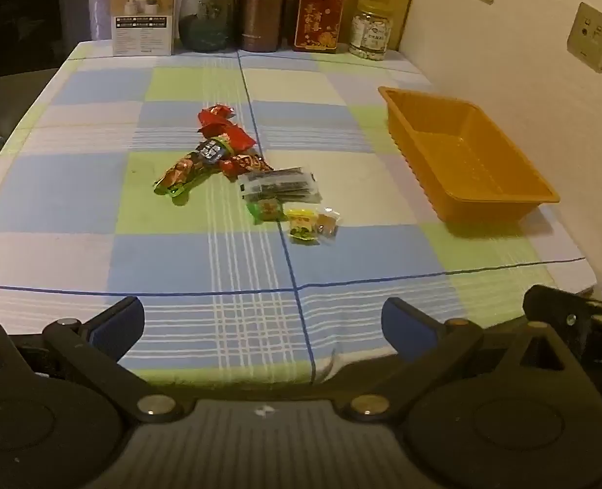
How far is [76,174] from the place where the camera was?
15.25 inches

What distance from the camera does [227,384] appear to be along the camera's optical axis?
0.911 ft

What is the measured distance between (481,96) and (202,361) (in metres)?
0.706

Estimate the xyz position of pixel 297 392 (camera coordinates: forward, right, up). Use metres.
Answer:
(0.298, -0.001, -0.127)

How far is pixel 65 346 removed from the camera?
0.241 feet

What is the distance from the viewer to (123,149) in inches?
17.12

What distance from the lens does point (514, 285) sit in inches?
15.35

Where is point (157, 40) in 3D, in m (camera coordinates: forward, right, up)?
(0.629, -0.292, 0.421)

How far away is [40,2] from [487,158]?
1.079 meters

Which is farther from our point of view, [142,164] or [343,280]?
[142,164]

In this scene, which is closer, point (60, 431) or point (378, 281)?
point (60, 431)

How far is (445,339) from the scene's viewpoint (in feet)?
0.295

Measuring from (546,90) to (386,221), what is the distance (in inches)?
15.87

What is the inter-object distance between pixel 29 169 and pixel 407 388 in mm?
501

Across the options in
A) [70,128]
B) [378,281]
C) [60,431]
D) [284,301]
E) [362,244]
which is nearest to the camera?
[60,431]

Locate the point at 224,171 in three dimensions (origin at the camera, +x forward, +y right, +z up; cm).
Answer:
(42.6, -9.1, 8.8)

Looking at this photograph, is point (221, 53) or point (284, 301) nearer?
point (284, 301)

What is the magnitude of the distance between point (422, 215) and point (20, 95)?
1.087 m

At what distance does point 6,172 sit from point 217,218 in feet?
0.998

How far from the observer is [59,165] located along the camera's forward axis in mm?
391

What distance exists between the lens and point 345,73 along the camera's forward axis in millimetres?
724

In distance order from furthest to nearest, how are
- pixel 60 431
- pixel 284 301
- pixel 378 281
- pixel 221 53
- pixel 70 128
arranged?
pixel 221 53 > pixel 70 128 > pixel 378 281 > pixel 284 301 > pixel 60 431

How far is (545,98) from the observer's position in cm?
49.2
